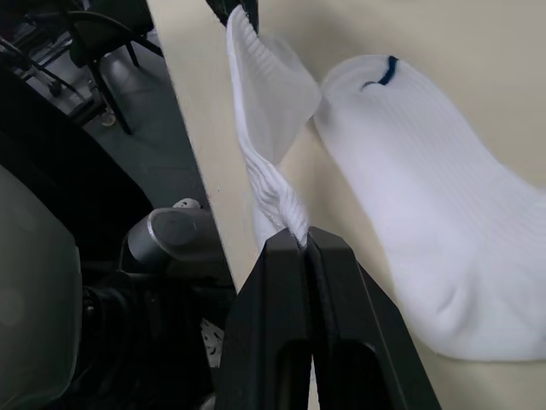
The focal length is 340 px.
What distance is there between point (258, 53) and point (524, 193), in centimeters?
Approx. 15.1 cm
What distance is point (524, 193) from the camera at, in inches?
Approx. 6.8 in
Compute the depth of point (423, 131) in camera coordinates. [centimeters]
Approx. 20.6 cm
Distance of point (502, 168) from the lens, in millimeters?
Approx. 181 mm
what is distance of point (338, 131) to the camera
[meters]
Approx. 0.228 m
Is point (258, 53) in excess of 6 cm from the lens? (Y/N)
Y
